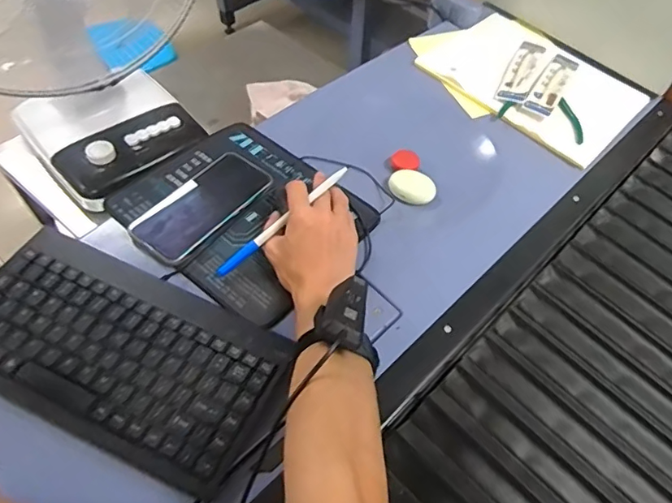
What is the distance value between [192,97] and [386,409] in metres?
0.911

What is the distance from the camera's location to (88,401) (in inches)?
18.15

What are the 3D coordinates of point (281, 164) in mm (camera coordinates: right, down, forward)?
(-66, -112, 656)

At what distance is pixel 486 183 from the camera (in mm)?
663

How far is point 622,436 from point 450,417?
6.61 inches

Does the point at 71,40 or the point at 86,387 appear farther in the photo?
the point at 71,40

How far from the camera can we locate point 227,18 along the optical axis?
90.80 inches

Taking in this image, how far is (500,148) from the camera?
69.5cm

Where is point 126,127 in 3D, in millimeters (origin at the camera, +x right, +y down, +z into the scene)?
(-384, -232, 989)

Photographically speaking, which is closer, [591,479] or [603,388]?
[591,479]

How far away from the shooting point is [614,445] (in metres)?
0.471

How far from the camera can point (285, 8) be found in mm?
2472

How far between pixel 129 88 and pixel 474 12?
2.225ft

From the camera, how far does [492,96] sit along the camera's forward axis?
742 mm

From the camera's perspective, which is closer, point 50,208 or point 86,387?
point 86,387

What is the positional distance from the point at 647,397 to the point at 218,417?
0.423 meters

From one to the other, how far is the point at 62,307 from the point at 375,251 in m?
0.311

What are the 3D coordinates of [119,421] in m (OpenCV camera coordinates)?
(-0.177, 0.141, 0.451)

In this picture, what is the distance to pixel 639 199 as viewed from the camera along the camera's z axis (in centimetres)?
65.4

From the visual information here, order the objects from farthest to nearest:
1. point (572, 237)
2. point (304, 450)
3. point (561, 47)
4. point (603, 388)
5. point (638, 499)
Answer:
point (561, 47)
point (572, 237)
point (603, 388)
point (638, 499)
point (304, 450)

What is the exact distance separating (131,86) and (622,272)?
3.114ft

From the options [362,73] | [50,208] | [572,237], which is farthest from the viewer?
[50,208]

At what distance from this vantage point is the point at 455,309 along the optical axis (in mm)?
548
